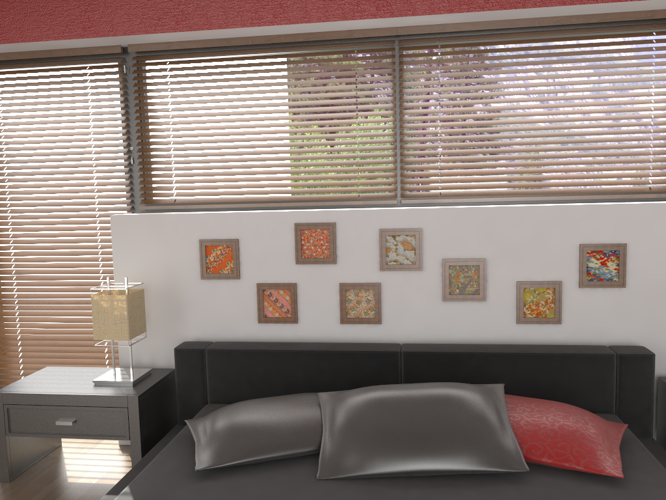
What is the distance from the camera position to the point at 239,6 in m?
2.83

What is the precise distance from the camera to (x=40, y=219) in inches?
128

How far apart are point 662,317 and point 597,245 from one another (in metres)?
0.44

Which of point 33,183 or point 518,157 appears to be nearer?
point 518,157

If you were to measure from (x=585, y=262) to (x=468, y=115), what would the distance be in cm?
91

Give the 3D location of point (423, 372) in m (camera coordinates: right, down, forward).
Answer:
(0.40, 0.55, 2.59)

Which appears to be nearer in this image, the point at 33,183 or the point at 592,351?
the point at 592,351

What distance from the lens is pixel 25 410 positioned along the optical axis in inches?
102

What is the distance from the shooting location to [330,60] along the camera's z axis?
117 inches

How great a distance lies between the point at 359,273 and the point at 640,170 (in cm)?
150

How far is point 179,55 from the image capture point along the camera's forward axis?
307cm

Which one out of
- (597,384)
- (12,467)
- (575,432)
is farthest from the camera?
(12,467)

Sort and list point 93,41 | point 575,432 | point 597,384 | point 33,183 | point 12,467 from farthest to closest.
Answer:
1. point 33,183
2. point 93,41
3. point 12,467
4. point 597,384
5. point 575,432

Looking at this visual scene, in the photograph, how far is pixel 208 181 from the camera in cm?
312

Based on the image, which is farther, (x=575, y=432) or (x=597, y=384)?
(x=597, y=384)

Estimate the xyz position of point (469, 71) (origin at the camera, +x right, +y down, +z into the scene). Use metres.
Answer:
(0.68, -0.89, 2.89)

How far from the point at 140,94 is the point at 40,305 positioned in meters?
1.35

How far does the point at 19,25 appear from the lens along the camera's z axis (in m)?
2.99

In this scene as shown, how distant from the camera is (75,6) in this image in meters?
2.94

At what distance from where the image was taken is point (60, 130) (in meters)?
3.27

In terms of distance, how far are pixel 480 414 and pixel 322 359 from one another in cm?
83

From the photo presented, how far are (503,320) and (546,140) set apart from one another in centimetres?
93

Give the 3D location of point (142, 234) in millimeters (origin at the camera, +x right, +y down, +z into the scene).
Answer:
(-959, -77, 2906)
